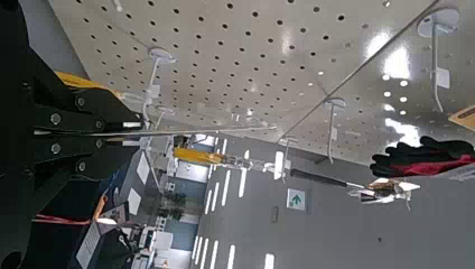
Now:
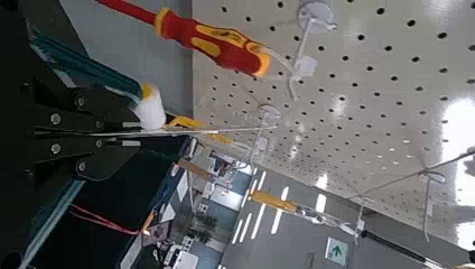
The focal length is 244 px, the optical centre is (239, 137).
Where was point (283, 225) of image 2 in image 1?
[248, 187]
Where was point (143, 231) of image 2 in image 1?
[97, 219]
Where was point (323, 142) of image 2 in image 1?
[229, 84]
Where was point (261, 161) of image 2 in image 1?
[182, 119]
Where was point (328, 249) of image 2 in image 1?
[289, 199]
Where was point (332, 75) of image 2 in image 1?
out of view
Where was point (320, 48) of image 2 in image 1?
out of view
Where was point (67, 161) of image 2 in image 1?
on the gripper
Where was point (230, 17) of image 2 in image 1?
out of view
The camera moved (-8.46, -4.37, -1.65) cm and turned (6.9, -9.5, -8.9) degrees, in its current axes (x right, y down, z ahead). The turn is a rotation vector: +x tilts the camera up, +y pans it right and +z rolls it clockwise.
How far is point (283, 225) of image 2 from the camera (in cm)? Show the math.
In image 1: (248, 187)
Lens distortion: small
With the camera's turn undone = (248, 187) rotated by (-6.9, 9.5, 8.9) degrees = (279, 224)
Shift in x = 279 - 283 = -4 px, too small to triangulate
Estimated depth ~ 413.7 cm
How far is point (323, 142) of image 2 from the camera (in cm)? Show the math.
In image 1: (229, 84)
Lens distortion: small
With the camera's turn undone = (229, 84) rotated by (-6.9, 9.5, 8.9) degrees = (275, 116)
Shift in x = 275 - 323 = -48 px
Pixels from centre = 275 - 239 = 36 px
Depth = (focal length * move right - pixels from centre * move ahead) / shift = (244 * (-8.46) - 36 * (-1.65)) / (-48) = (-2064.24 - (-59.4)) / (-48) = -2004.84 / (-48) = 41.8 cm
